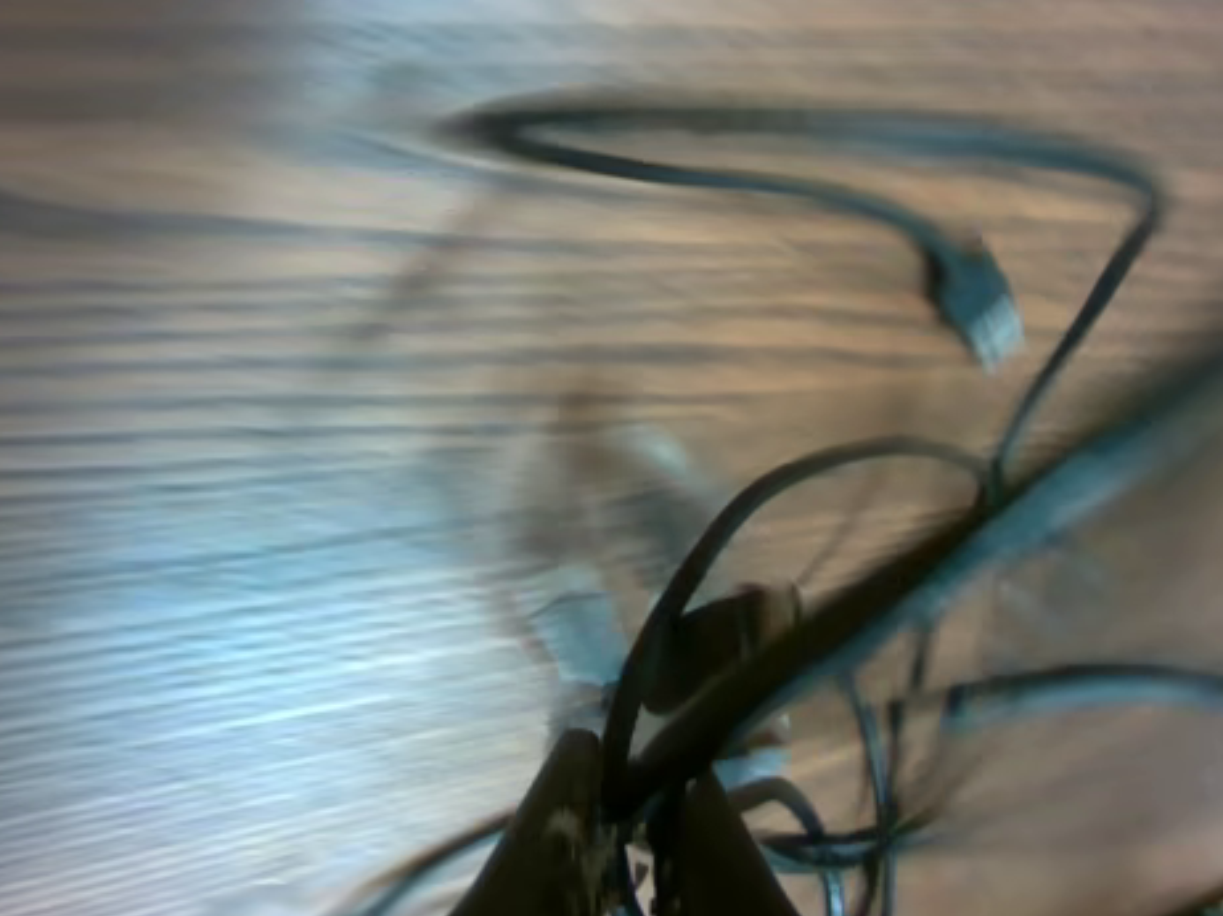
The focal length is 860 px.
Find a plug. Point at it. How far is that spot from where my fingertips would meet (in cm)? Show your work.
Where the fingertips would meet: at (636, 779), depth ≈ 9.5 cm
Plug: at (970, 292), depth ≈ 20.5 cm
Ahead = object depth - fingertip depth = 20.5 - 9.5 = 11.0 cm
Right of the fingertips ≈ 7.8 cm
Down from the fingertips ≈ -7.7 cm
Straight-line distance = √(ahead² + right² + down²) = √(11.0² + 7.8² + (-7.7)²) = 15.5 cm
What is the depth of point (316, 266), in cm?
14.3
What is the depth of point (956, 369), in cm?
21.4
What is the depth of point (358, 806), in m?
0.197
